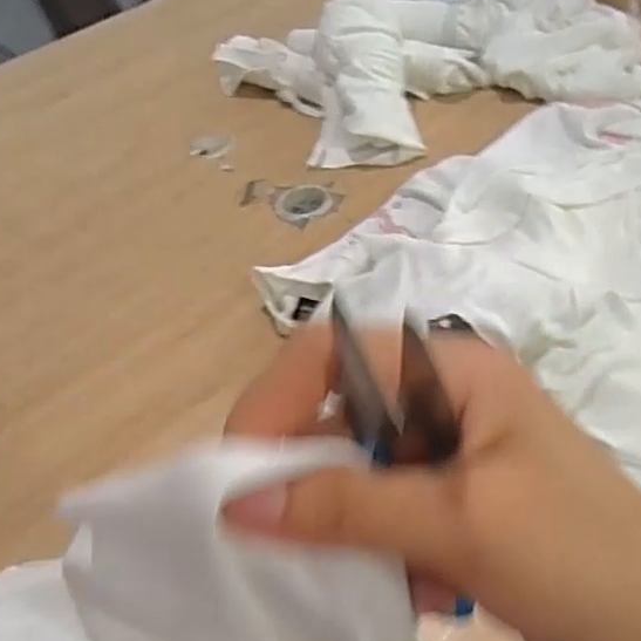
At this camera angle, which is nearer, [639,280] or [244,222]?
[639,280]

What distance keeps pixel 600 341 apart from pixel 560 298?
0.149 feet

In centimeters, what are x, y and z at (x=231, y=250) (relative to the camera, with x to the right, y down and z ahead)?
(-9.6, -7.8, 80.8)

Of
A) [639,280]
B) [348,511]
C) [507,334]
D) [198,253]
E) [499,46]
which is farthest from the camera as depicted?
[499,46]

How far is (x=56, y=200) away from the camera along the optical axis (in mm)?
936

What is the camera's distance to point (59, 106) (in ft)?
3.55

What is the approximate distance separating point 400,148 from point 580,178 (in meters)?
0.22

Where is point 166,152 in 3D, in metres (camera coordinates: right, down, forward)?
(-0.197, -0.219, 0.964)

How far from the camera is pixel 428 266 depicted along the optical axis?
0.61 meters

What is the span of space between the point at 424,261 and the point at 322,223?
225 millimetres

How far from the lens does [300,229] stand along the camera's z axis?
81.1 centimetres

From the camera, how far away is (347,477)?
0.514 ft

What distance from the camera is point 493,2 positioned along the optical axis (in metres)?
0.96

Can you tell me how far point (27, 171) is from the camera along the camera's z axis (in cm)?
98.7

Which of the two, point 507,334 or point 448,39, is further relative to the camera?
point 448,39

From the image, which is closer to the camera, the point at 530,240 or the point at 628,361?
the point at 628,361

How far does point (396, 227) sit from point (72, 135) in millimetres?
524

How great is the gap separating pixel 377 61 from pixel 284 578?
794 mm

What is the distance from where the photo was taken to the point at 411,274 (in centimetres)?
60.8

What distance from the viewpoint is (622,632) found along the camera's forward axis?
146 millimetres

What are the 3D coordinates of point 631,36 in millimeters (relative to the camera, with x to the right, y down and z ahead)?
(407, -373, 897)

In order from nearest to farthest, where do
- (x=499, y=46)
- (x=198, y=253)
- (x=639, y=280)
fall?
(x=639, y=280) < (x=198, y=253) < (x=499, y=46)

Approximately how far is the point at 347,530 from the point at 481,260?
46.5cm
